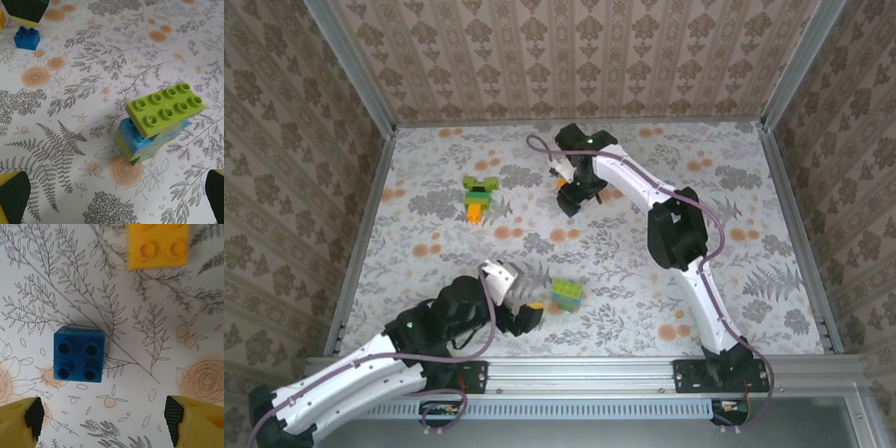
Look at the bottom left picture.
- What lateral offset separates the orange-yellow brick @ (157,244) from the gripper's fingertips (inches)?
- Right: 1.1 in
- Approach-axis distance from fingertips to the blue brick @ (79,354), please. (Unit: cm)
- Approx. 2.8 cm
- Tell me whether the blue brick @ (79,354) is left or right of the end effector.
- Left
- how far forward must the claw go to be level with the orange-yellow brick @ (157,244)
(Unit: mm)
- Approx. 41 mm
